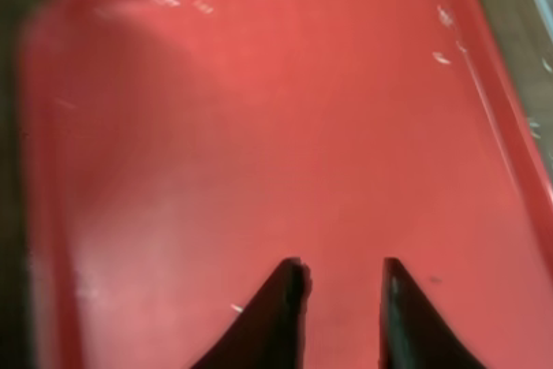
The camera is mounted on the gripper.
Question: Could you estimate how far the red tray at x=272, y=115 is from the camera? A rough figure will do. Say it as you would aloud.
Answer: Two hundred ninety millimetres.

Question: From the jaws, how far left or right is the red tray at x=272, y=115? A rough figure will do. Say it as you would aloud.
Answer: Left: forty-seven millimetres.

